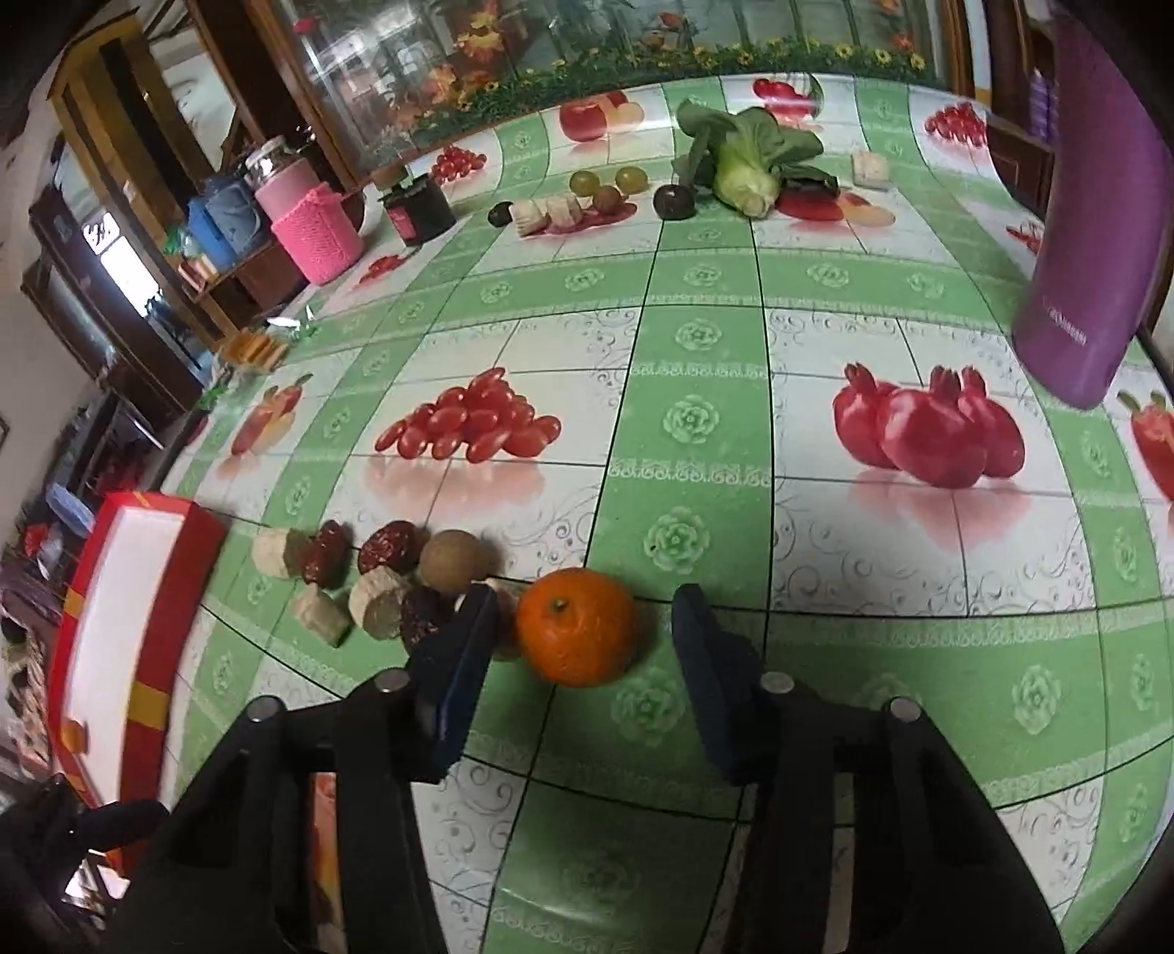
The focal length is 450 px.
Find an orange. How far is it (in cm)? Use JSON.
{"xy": [577, 628], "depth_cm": 10.3}
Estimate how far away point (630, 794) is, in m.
0.098
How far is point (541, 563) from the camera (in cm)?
14.6
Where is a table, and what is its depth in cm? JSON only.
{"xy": [690, 294], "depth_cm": 20.4}
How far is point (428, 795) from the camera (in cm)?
10.8
